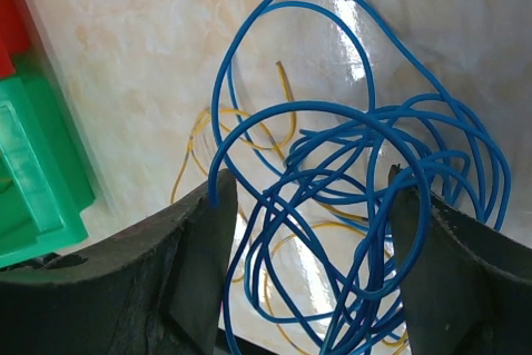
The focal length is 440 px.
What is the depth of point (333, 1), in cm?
14.7
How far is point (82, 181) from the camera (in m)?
0.32
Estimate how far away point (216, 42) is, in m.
0.19
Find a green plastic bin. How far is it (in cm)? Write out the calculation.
Position in the image: (32, 178)
Edges: (31, 63), (31, 257)
Size in pixels = 257 - 63 = 194 px
Physical size ~ 13.0 cm
Distance from the camera = focal length * physical size / size in pixels = 440 * 13.0 / 194 = 29.5 cm
